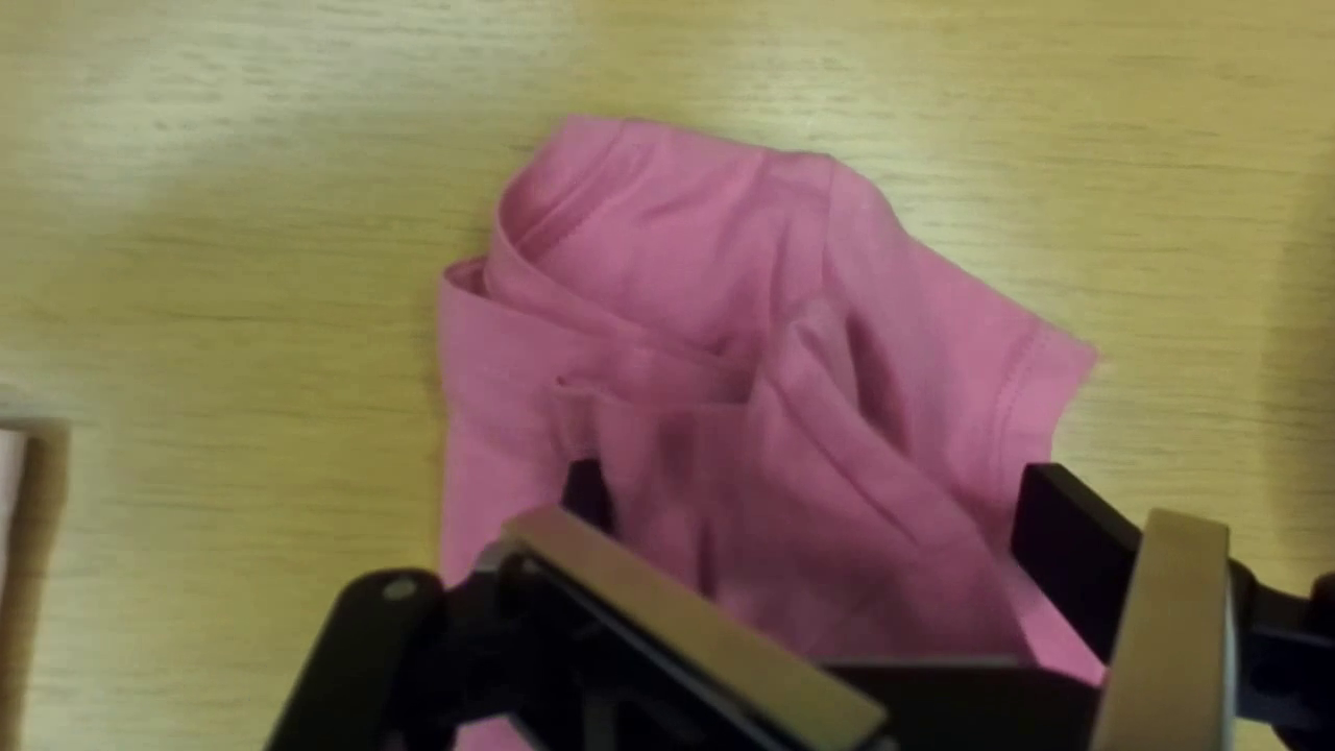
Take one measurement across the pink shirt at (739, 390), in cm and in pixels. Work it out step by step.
Physical span ≈ 14.8 cm
Endpoints: (440, 334), (1049, 450)
Span in pixels = √((1049 − 440)² + (450 − 334)²) = 620 px
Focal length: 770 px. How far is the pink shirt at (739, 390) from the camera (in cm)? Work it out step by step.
Depth = focal length × physical span / span in pixels = 770 × 14.8 / 620 = 18.4 cm
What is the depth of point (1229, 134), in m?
0.205
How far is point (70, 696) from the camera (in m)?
0.178
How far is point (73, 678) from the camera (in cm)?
17.9
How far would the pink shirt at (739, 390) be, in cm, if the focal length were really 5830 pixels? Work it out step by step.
Depth = focal length × physical span / span in pixels = 5830 × 14.8 / 620 = 139.2 cm
